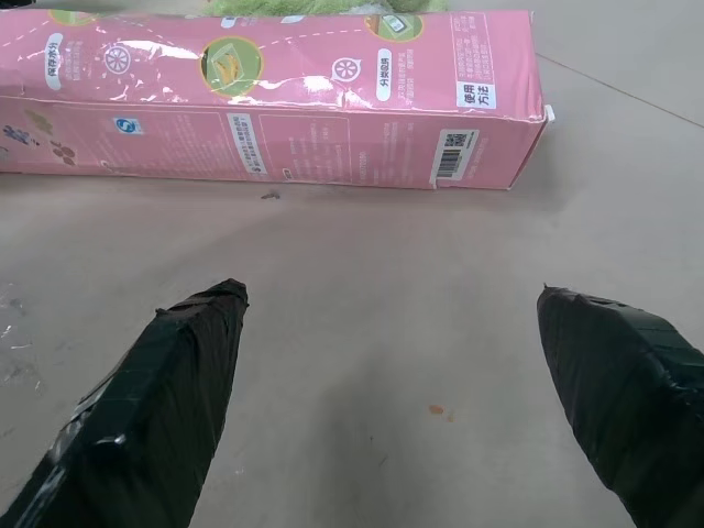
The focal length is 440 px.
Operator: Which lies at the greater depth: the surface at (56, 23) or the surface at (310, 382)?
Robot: The surface at (56, 23), I'd say.
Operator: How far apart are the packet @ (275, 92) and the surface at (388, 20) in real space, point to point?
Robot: About 2.2 in.
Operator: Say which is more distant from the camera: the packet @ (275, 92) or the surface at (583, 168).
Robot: Farther: the surface at (583, 168)
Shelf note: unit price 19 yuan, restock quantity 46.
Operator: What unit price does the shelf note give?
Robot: 19 yuan
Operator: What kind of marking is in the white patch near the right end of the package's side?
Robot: A black barcode
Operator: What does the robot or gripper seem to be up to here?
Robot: It seems to be getting ready to pick something up, with its open jaws empty.
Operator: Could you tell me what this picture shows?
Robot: Two black-wrapped gripper fingers are held open over a pale grey surface, with a long pink printed package and something fuzzy and green at the top.
